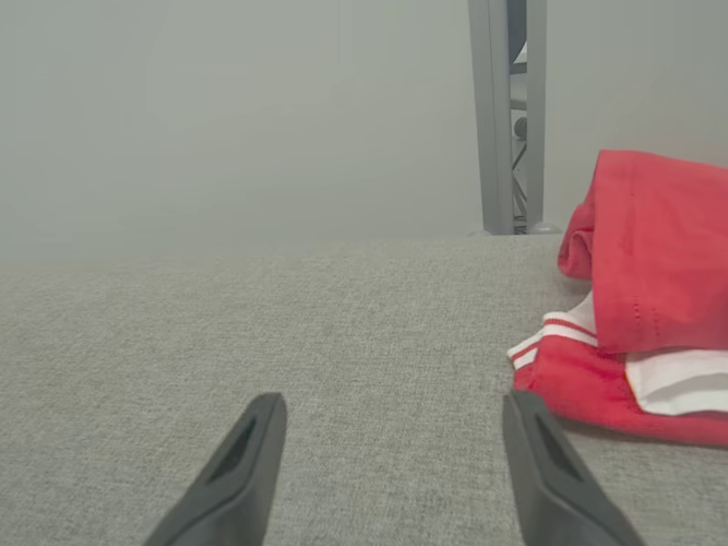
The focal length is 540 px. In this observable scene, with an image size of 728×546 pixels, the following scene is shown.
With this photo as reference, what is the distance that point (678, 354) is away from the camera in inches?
6.02

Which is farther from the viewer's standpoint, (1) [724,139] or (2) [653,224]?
(1) [724,139]

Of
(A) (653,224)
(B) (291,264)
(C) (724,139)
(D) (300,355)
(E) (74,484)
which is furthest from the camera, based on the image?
(C) (724,139)

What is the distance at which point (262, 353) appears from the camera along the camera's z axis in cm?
22.7

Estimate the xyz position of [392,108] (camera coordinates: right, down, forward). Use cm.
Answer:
(2.9, -16.6, 58.4)

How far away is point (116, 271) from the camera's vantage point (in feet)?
1.207

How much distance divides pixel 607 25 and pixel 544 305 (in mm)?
387

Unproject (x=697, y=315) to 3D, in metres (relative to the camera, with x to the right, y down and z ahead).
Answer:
(0.095, 0.012, 0.149)

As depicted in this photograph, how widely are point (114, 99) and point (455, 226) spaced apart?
41.8 centimetres

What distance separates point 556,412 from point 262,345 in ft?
0.420

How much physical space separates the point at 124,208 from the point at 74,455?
0.602 meters

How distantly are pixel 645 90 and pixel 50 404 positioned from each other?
0.538 metres

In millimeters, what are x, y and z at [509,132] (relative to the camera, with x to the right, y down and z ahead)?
(148, -141, 570)

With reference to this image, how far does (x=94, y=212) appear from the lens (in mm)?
751

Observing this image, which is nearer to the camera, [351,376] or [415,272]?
[351,376]

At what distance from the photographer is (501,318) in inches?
8.72

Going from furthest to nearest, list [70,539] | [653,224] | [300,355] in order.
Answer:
1. [300,355]
2. [653,224]
3. [70,539]

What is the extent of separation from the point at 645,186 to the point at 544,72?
14.13 inches

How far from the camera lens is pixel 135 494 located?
0.165m

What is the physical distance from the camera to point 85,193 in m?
0.740

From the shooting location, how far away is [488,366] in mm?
192

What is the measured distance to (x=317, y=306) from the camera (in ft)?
0.856

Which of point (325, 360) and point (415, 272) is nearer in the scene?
point (325, 360)
